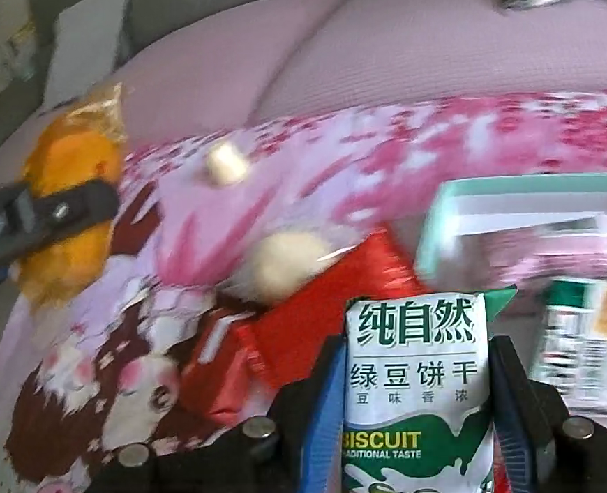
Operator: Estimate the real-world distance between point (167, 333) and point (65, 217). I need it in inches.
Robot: 7.9 in.
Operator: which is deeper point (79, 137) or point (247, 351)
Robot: Point (247, 351).
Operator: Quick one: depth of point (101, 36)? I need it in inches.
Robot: 43.5 in.
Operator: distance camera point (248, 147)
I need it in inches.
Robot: 17.6 in.
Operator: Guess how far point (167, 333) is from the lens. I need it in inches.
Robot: 12.8 in.
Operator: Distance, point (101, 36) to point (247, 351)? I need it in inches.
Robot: 49.4 in.
